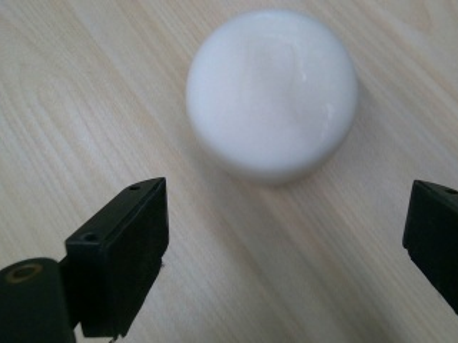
(1) Is the width of the soap above 10 cm? Answer in JSON.
Solution: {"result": false}
(2) How far does the camera sit from the soap in centimetres? Answer in JSON.
Solution: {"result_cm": 10.7}
